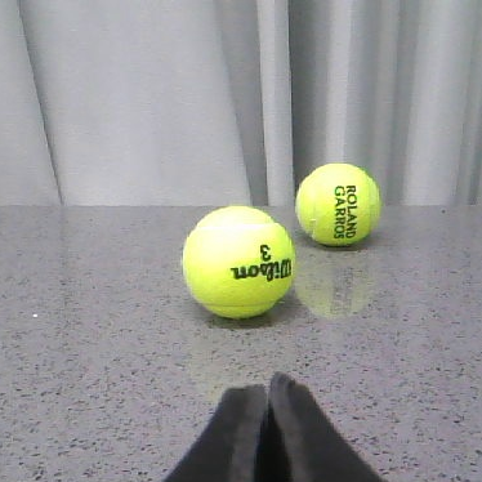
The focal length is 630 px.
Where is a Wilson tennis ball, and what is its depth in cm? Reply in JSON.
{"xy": [240, 257], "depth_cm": 35.5}
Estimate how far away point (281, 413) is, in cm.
10.6
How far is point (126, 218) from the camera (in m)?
0.616
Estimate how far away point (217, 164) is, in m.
0.640
